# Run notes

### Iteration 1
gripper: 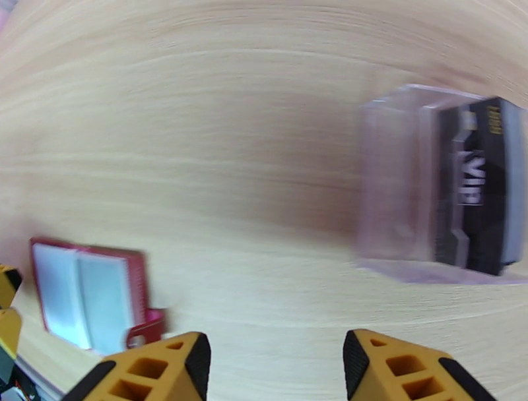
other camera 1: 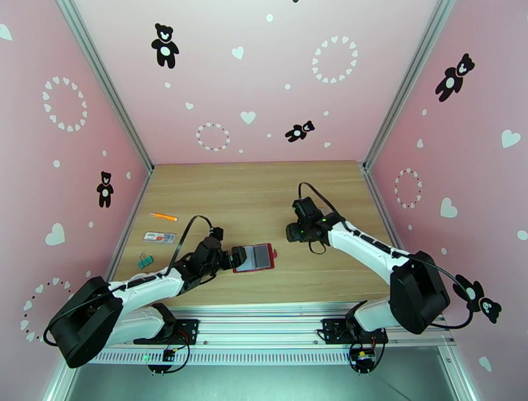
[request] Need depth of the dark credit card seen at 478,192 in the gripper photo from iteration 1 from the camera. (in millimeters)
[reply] 113

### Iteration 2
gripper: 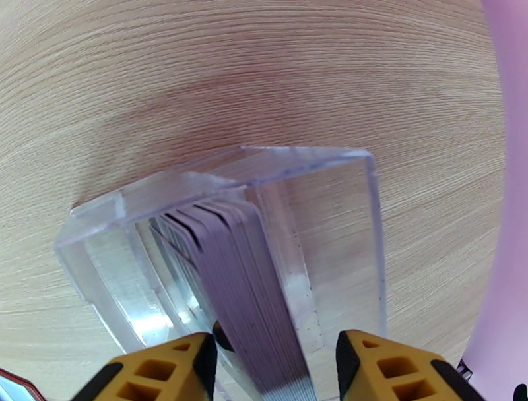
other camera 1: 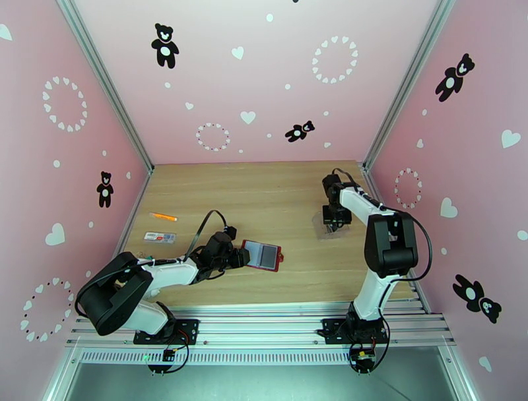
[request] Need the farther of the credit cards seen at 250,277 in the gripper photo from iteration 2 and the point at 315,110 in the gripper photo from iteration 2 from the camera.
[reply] point at 315,110 in the gripper photo from iteration 2
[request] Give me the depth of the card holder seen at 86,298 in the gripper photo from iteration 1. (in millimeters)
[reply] 183
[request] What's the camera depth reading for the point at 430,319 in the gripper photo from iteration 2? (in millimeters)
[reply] 192
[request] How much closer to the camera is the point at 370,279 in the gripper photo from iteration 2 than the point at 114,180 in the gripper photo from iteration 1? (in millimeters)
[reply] 29
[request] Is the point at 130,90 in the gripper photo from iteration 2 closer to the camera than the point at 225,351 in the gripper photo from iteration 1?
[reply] Yes.
